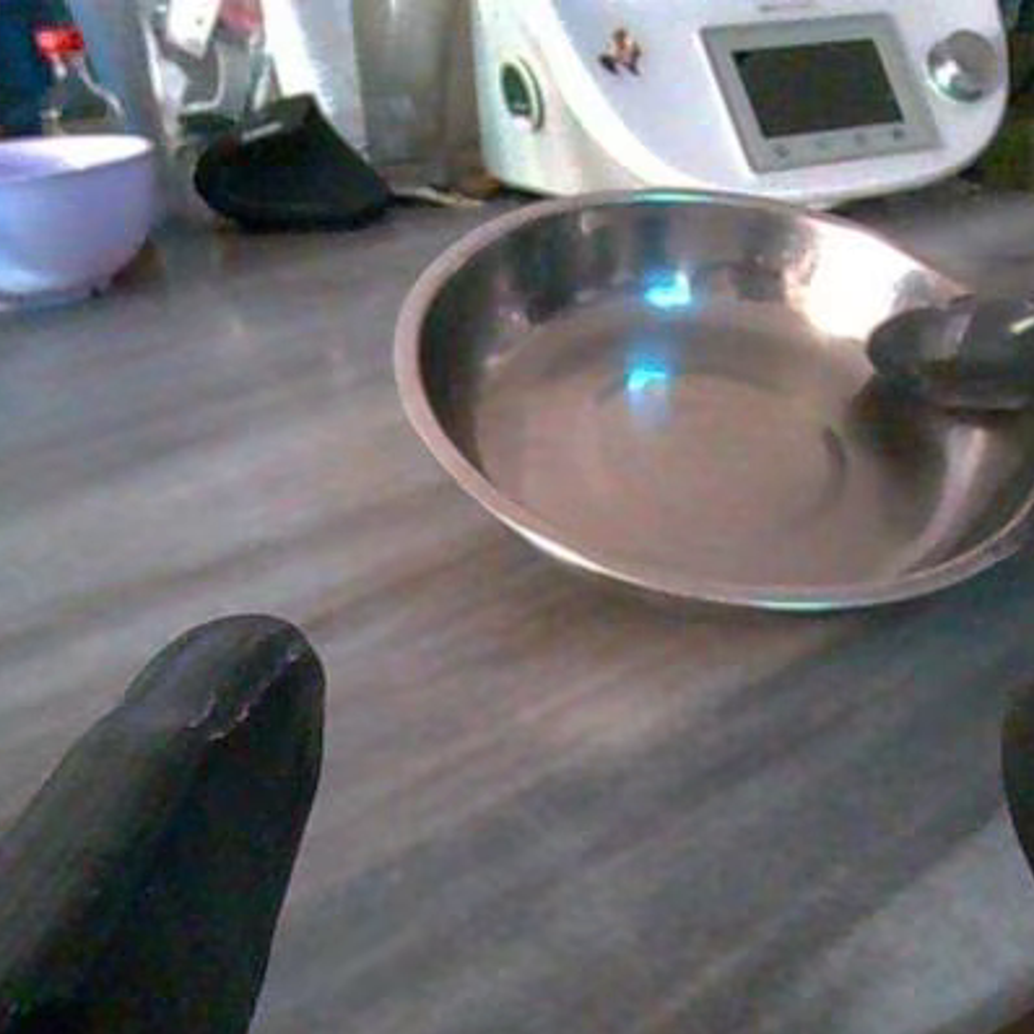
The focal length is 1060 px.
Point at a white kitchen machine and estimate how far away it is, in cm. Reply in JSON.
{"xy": [804, 102], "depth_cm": 51.4}
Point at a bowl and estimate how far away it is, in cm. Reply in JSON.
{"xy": [19, 222], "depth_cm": 45.2}
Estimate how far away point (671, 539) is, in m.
0.248
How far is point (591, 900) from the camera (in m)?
0.163
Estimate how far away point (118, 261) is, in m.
0.490
